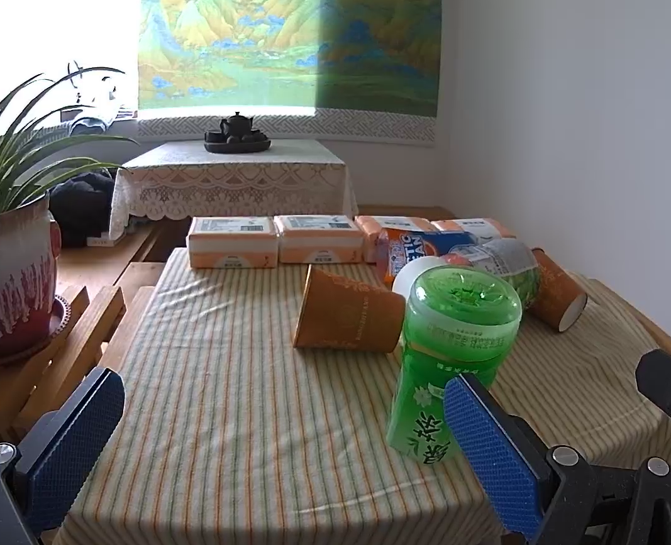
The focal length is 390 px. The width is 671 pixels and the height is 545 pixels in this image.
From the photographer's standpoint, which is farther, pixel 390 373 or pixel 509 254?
pixel 509 254

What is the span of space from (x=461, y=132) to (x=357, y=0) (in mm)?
810

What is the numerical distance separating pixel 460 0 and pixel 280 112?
109.8 centimetres

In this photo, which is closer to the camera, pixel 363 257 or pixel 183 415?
pixel 183 415

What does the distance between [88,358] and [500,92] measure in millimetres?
1657

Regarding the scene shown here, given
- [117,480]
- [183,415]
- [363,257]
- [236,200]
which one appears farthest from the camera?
[236,200]

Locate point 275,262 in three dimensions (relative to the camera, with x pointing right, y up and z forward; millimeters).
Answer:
(-74, 12, 481)

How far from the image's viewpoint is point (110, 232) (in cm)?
103.5

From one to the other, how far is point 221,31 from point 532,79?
52.35 inches

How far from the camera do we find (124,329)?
0.364 meters

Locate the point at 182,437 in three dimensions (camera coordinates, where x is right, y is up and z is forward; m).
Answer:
(-0.100, -0.112, 0.229)

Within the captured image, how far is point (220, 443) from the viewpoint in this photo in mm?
230

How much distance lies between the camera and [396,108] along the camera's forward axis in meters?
1.753

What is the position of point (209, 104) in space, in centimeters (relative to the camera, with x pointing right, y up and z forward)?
(-56.4, 77.4, 158.8)

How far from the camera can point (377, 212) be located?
6.041 feet

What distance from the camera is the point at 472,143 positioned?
5.472 feet

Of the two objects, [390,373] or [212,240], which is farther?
[212,240]

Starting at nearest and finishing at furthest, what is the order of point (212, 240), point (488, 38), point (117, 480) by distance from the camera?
point (117, 480) < point (212, 240) < point (488, 38)

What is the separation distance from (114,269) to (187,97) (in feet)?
3.056

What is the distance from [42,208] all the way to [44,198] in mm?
12

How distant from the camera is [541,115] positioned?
1.173m

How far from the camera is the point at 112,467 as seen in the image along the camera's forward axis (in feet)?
0.628

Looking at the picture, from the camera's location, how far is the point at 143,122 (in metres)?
1.541
